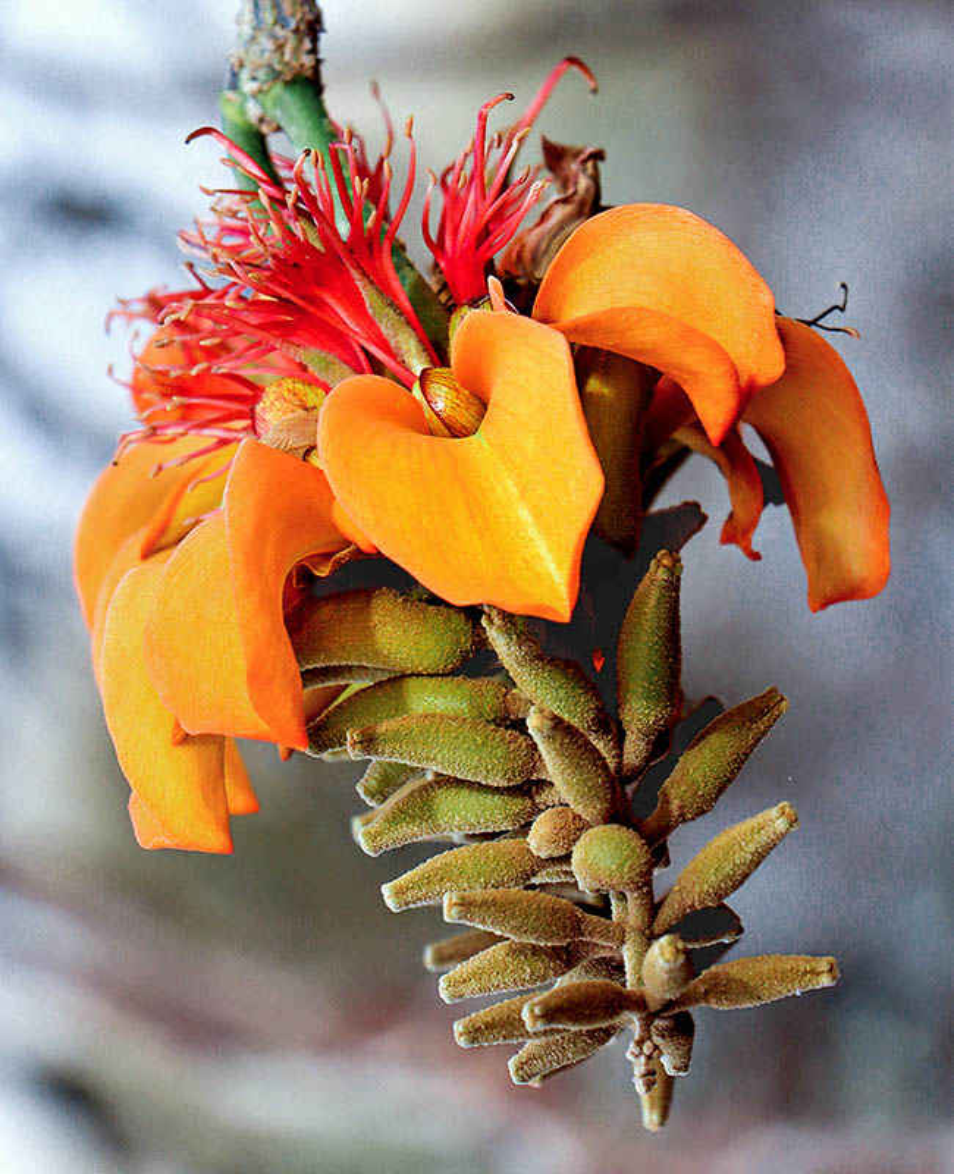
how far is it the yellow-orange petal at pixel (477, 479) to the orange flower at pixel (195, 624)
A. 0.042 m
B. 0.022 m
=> A. 0.042 m
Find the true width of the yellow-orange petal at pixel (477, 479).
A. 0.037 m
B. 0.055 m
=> A. 0.037 m
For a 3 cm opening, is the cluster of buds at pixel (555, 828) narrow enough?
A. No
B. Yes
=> A. No
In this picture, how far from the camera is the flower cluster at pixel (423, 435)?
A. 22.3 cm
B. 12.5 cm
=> A. 22.3 cm
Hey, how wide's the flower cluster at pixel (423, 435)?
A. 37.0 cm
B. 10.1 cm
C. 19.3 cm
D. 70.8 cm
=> B. 10.1 cm
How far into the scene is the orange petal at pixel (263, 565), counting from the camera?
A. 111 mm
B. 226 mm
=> B. 226 mm
